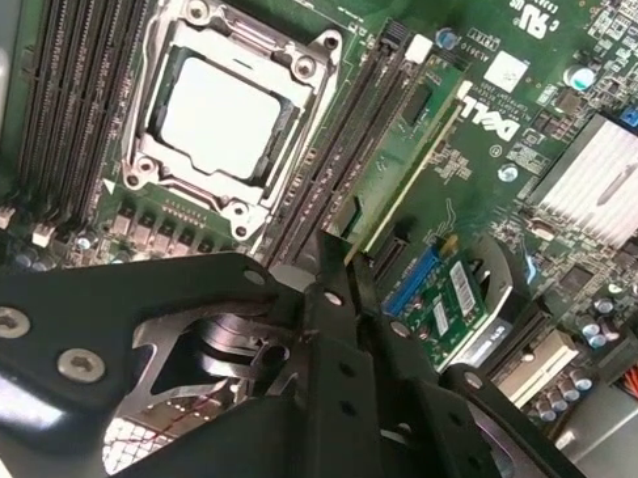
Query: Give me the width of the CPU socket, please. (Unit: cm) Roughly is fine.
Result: Edge to edge, the CPU socket spans 8 cm.
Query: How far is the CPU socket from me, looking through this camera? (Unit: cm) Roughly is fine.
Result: In camera coordinates, the CPU socket has a depth of 22 cm.
